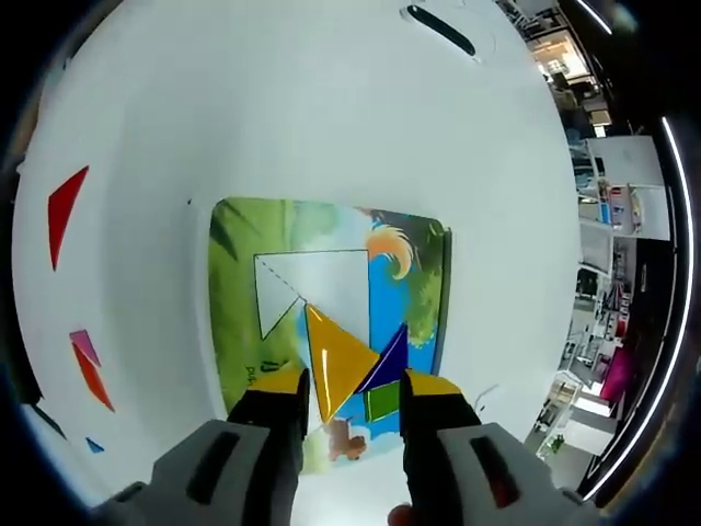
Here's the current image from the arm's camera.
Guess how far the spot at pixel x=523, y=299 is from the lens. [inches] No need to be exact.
11 in.
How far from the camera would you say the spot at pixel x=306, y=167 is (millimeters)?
135 mm.
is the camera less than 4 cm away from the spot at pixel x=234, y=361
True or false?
False.
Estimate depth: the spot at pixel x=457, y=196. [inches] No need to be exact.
8 in.
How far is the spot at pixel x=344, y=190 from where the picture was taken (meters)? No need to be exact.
0.15 m.
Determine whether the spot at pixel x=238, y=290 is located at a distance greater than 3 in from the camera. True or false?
True.
